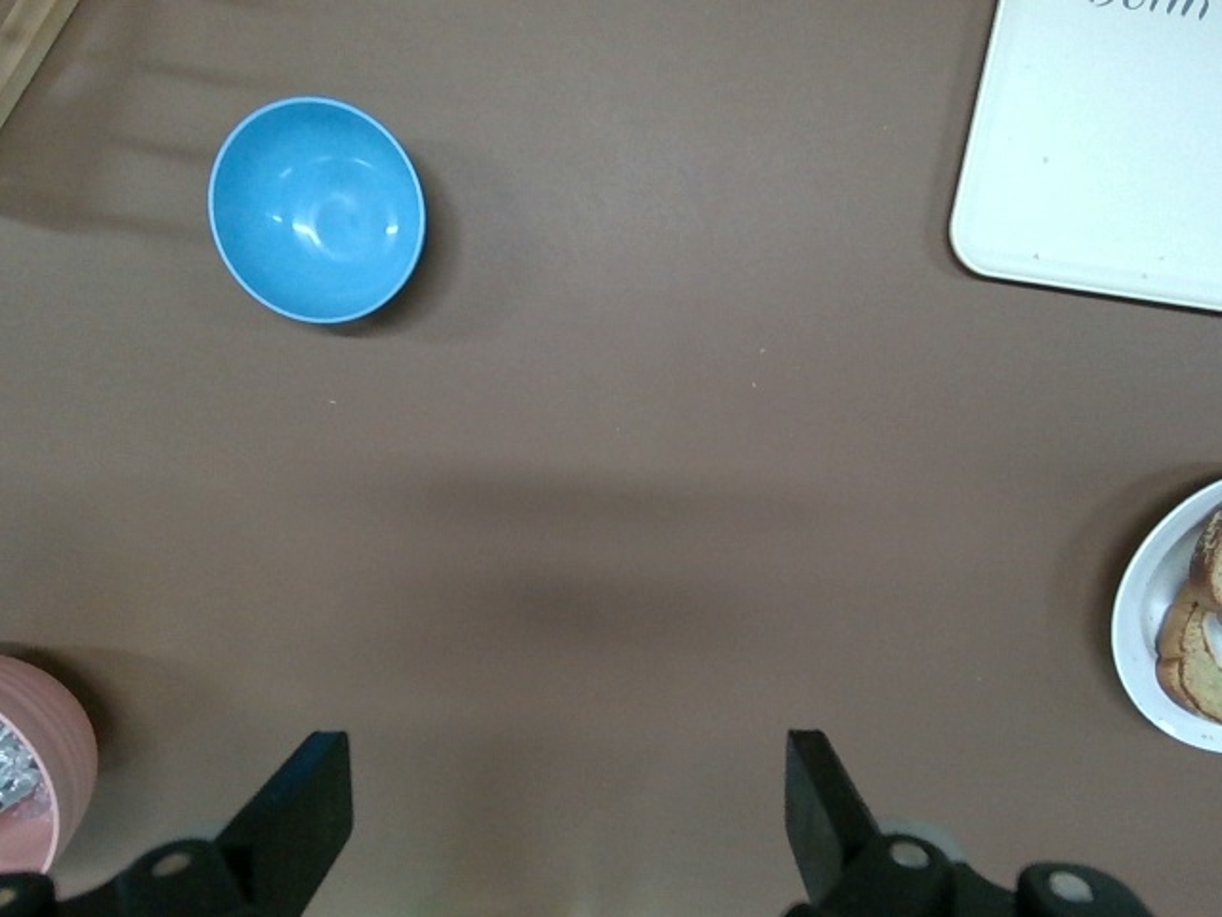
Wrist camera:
On the screen, which way vertically is the plate at (1156, 574) from the blue bowl at (316, 199)? Up or down?
A. down B. up
Answer: A.
Which side is the plate at (1156, 574) on compared to the blue bowl at (316, 199) in the image, right or left?
A. left B. right
Answer: B.
Is the blue bowl at (316, 199) skinnier than 6 cm?
A. No B. Yes
Answer: A.
